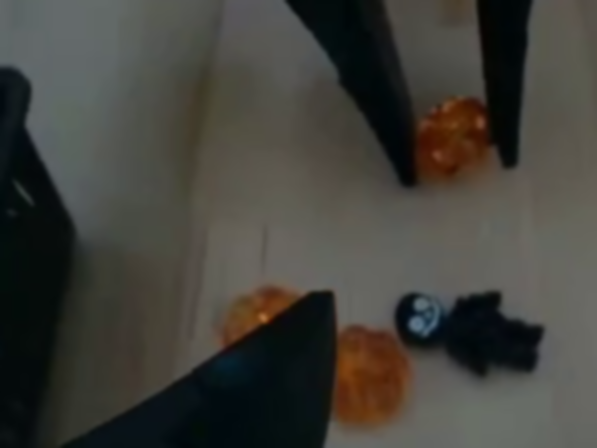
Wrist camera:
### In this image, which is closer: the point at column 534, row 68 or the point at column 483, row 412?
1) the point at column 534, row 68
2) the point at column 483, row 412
2

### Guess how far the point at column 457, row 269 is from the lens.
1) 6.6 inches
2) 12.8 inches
1

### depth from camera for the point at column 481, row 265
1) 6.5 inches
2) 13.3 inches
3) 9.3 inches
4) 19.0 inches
1

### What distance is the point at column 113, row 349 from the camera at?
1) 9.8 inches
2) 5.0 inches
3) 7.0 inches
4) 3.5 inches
3

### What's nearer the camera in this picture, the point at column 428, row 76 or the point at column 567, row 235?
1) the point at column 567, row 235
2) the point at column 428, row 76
1

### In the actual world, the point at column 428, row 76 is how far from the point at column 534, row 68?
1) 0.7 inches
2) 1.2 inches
2

